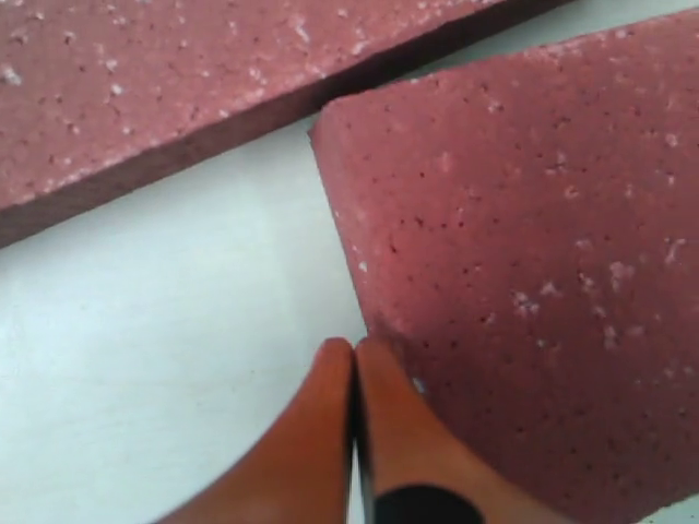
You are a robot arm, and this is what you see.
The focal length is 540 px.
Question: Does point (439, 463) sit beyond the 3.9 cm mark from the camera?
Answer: yes

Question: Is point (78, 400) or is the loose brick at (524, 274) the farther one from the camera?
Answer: point (78, 400)

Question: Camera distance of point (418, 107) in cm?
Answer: 11.7 cm

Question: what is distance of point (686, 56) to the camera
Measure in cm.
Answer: 12.8 cm

